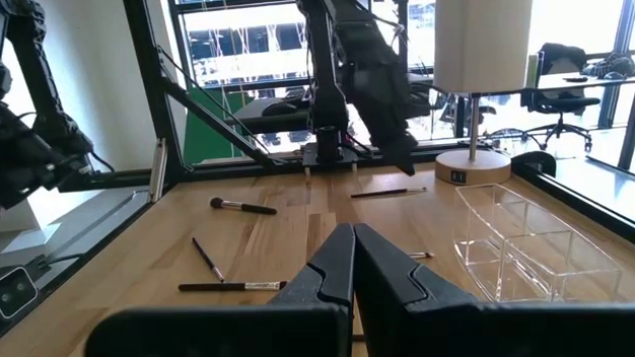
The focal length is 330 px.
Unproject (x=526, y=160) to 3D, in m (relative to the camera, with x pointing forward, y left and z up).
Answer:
(0.628, -0.408, 0.035)

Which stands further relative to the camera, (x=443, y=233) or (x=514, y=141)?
(x=514, y=141)

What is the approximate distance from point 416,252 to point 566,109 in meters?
3.723

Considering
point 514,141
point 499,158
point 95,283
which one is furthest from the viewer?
point 514,141

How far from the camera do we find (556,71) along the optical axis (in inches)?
101.94

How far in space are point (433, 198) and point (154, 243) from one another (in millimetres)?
460

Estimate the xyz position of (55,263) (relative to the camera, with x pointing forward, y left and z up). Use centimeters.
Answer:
(45.6, 35.9, -11.6)

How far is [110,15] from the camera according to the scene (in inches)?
120.36

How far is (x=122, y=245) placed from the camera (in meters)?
0.509

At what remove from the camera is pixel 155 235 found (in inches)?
20.95

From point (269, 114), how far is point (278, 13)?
2.386m

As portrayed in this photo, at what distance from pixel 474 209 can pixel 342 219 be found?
204 millimetres

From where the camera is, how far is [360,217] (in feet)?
1.724

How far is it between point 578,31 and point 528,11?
3.478 m

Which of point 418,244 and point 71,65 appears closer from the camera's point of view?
point 418,244

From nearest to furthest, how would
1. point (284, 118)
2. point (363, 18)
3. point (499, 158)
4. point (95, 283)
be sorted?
point (95, 283)
point (363, 18)
point (499, 158)
point (284, 118)

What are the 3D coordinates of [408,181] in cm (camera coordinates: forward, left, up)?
(65.0, -18.0, -0.5)

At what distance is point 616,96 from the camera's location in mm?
3165

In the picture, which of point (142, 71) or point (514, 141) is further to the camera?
point (514, 141)

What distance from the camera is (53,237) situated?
2.621 metres

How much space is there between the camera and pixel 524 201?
51.5 cm

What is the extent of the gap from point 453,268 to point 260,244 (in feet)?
0.853

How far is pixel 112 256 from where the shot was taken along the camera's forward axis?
482mm
